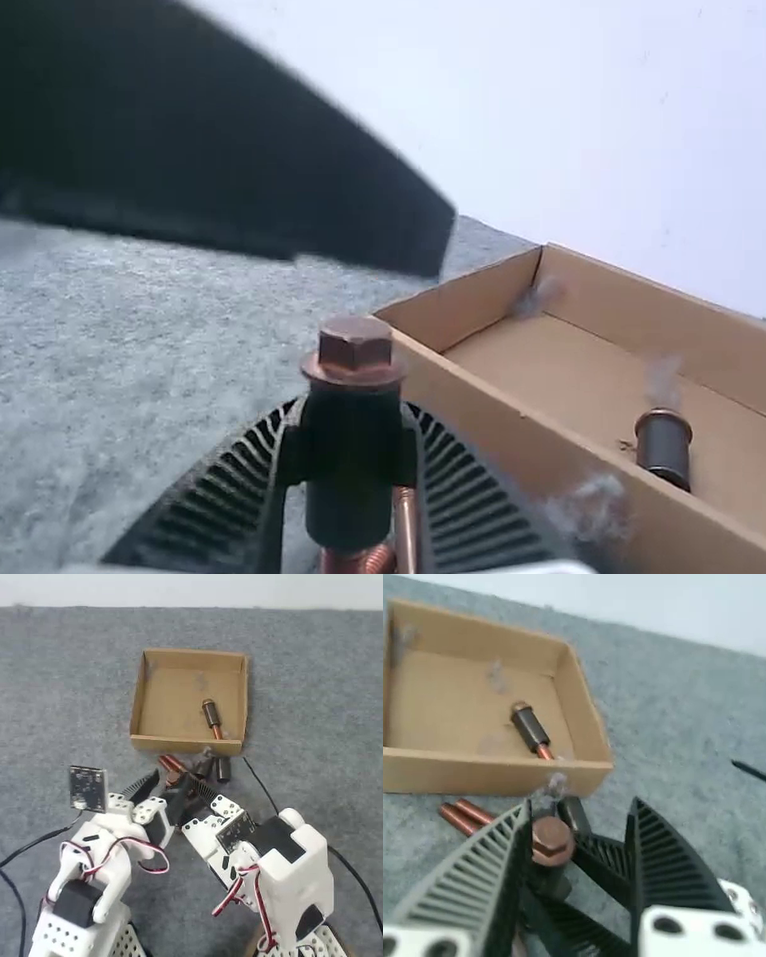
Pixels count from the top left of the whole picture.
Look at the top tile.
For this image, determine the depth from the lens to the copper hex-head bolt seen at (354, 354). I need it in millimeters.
~111 mm
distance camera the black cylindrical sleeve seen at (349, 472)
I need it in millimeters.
~116 mm
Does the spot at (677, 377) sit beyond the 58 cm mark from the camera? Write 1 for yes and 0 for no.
0
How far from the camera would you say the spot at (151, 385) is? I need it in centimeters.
~24.0 cm
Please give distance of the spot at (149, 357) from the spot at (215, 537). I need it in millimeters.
~195 mm
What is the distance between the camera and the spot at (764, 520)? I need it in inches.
~8.1 in
